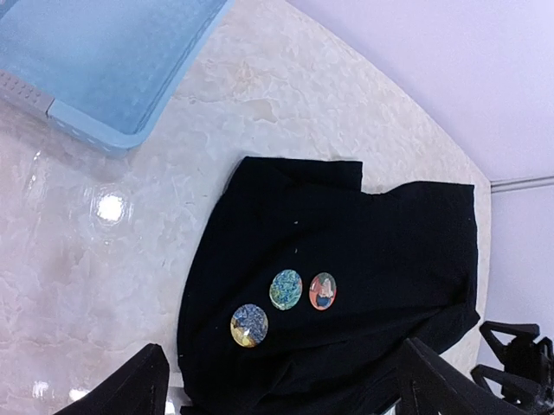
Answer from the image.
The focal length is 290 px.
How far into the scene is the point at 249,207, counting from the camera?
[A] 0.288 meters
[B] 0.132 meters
A

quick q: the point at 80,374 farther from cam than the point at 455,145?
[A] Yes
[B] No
B

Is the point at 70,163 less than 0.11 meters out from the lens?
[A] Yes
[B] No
B

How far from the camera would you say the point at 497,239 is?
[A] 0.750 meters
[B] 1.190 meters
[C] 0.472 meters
A

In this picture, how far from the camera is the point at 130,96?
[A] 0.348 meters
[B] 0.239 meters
B

